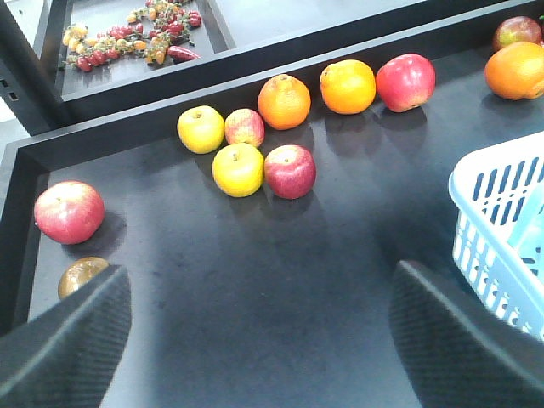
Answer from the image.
### What is the depth value of the basket located at (495, 182)?
a. 46 centimetres
b. 19 centimetres
c. 13 centimetres
d. 30 centimetres
a

### Need the left-right offset of the basket located at (495, 182) wrt the fingertips.
a. left: 26 centimetres
b. right: 26 centimetres
b

